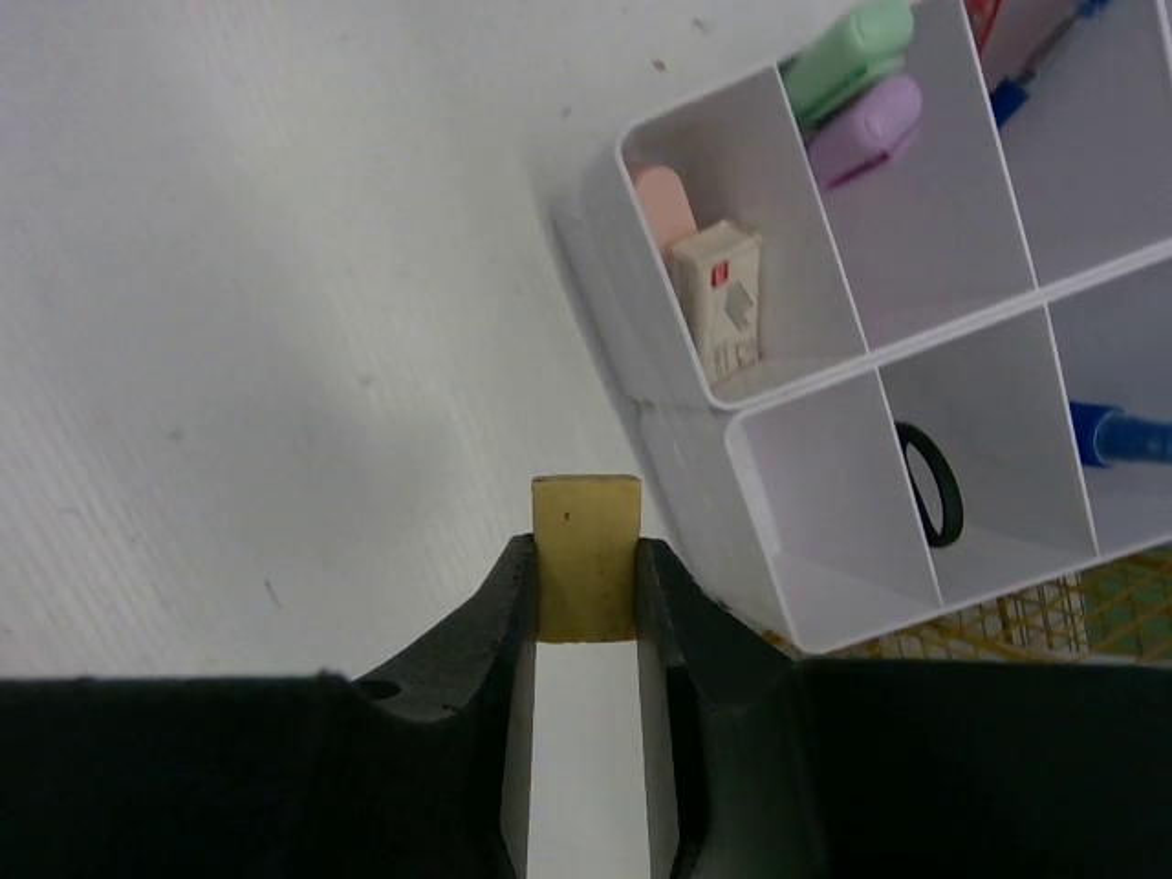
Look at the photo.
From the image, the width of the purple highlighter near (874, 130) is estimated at 0.7 in.
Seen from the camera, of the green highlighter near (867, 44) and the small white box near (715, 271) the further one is the small white box.
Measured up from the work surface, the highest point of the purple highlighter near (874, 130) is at 4.7 in.
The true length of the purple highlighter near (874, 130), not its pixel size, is 1.4 in.
